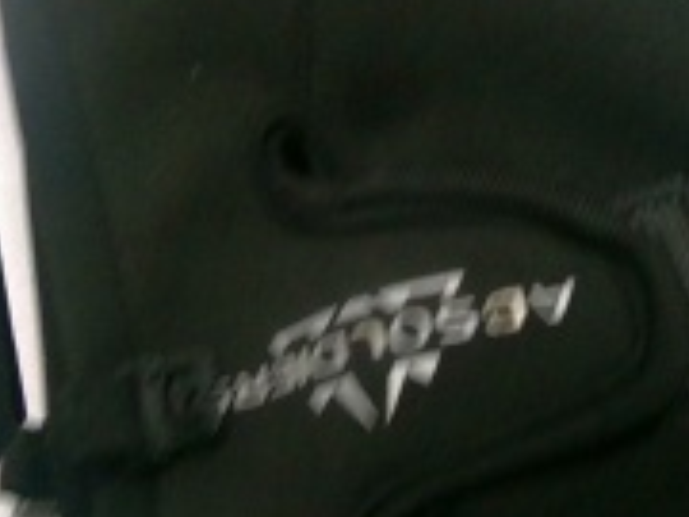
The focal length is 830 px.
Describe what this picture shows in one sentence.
A blurry close-up of a black fabric item with a dark cord curving around a silvery printed logo.
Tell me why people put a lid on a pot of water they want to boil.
To heat it faster
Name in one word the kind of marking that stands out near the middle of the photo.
Logo
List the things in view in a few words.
Black fabric, dark cord, silvery logo
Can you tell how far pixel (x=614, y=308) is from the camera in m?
About 0.09 meters
